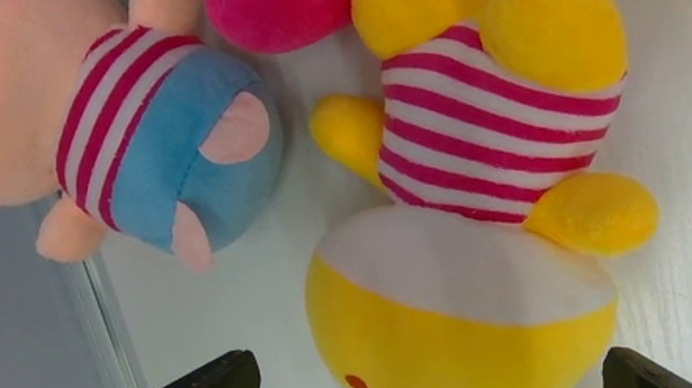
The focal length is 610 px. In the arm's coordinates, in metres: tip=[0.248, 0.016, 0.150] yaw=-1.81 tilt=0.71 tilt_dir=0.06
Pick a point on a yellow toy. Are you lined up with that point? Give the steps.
Yellow toy: at (464, 302)
Where the gripper would land if lowered straight down: (470, 314)
Offset right in the image: about -0.003 m
Offset up in the image: about 0.003 m
Image right, in the arm's axes = (cos(yaw), sin(yaw)) = (cos(-1.81), sin(-1.81)) = (-0.237, -0.972)
Image up, in the arm's axes = (-sin(yaw), cos(yaw)) = (0.972, -0.237)
Move = offset right * image right + offset up * image up = -0.003 * (-0.237, -0.972) + 0.003 * (0.972, -0.237) = (0.004, 0.002) m
Goal = tip + move = (0.248, 0.016) + (0.004, 0.002) = (0.252, 0.018) m
Length of the move = sqrt(0.004^2 + 0.002^2) = 0.004 m
Lined up (within 0.02 m)? 0.004 < 0.02, so yes
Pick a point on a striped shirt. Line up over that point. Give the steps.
Striped shirt: at (481, 141)
Where the gripper would land if lowered straight down: (470, 314)
Offset right in the image: about 0.001 m
Offset up in the image: about 0.056 m
Image right, in the arm's axes = (cos(yaw), sin(yaw)) = (cos(-1.81), sin(-1.81)) = (-0.237, -0.972)
Image up, in the arm's axes = (-sin(yaw), cos(yaw)) = (0.972, -0.237)
Move = offset right * image right + offset up * image up = 0.001 * (-0.237, -0.972) + 0.056 * (0.972, -0.237) = (0.054, -0.014) m
Goal = tip + move = (0.248, 0.016) + (0.054, -0.014) = (0.302, 0.002) m
Length of the move = sqrt(0.054^2 + (-0.014)^2) = 0.056 m
Lined up to begin with (within 0.02 m)? 0.056 >= 0.02, so no
